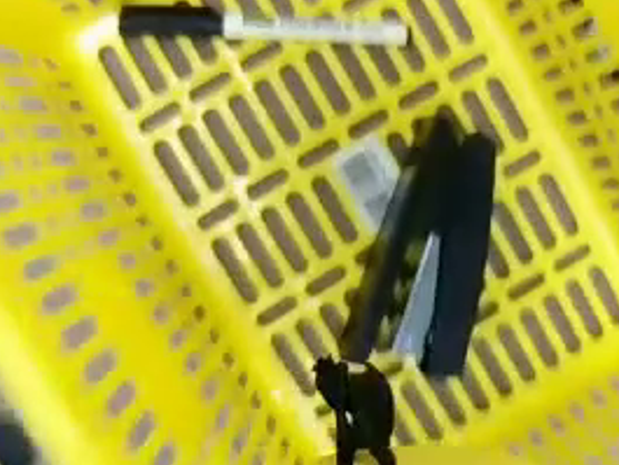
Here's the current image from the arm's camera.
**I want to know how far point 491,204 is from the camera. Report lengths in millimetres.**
about 377 mm

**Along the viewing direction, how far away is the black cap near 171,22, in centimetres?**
about 38.8 cm

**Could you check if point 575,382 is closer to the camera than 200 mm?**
no

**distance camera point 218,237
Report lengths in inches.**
about 15.9 in

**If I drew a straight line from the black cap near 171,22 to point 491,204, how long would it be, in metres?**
about 0.170 m

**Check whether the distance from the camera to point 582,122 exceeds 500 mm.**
no

